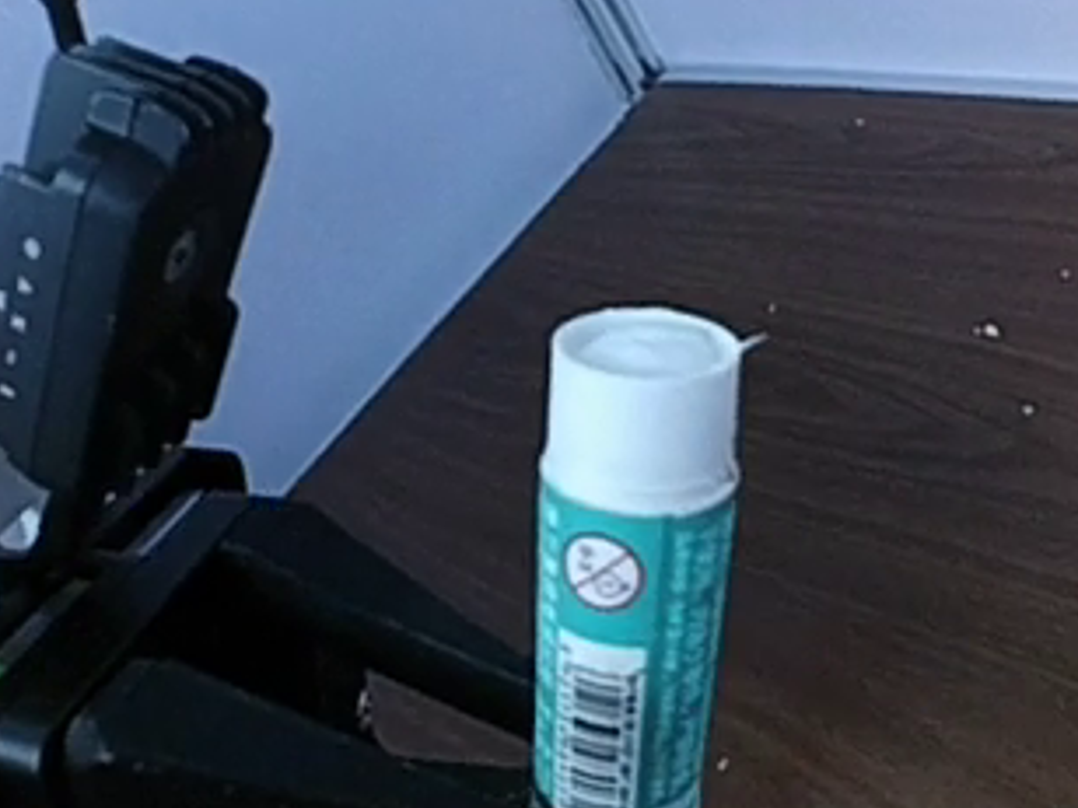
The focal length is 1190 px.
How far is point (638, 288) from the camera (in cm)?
69.5
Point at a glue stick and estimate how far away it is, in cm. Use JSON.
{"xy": [642, 410], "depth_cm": 12.7}
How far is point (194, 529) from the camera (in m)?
0.183
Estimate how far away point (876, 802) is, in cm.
39.0
